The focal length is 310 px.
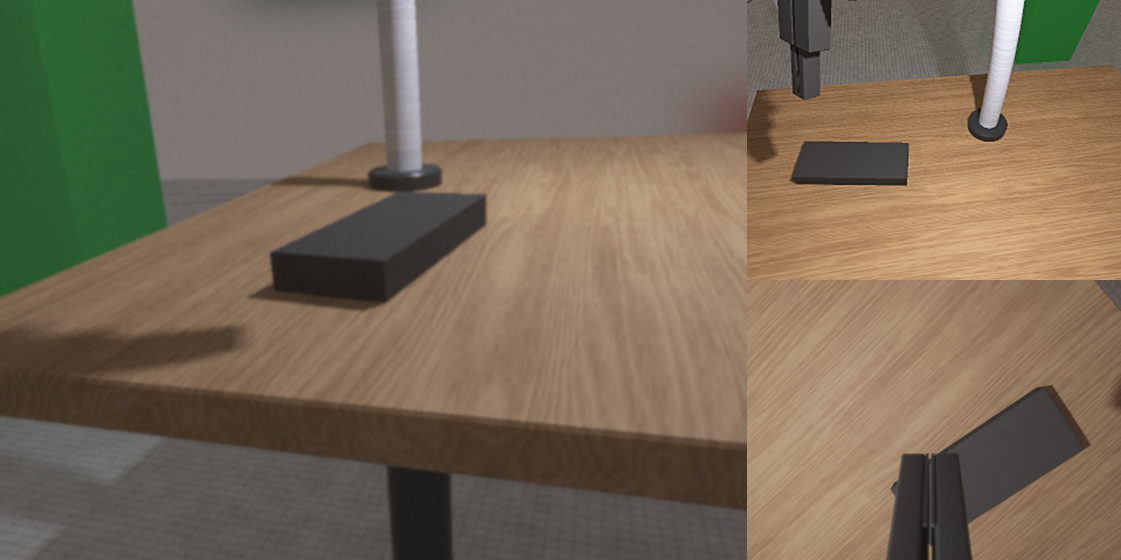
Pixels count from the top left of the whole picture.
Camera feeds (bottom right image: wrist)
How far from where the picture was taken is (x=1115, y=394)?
0.38 meters

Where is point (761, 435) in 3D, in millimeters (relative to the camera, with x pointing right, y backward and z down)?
(-220, -398, 20)

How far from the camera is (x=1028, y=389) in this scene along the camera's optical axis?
381 millimetres

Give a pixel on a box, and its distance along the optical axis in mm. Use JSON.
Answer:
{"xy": [1010, 452], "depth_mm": 361}

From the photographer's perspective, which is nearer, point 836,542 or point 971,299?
point 971,299

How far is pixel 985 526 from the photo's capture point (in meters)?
0.40

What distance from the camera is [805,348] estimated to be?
0.38m

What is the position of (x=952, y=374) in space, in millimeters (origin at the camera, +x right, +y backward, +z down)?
(23, -382, -55)

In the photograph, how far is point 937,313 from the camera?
14.76 inches

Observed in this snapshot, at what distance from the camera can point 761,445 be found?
39.9 centimetres

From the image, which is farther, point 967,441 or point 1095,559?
point 1095,559

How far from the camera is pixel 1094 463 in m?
0.39

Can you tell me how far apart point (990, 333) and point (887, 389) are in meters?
0.14

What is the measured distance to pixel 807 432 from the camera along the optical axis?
0.40 metres

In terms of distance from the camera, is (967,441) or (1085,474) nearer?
(967,441)

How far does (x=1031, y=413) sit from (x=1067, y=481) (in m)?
0.11

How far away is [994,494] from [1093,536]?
5.85 inches

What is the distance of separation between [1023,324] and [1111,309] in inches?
4.12
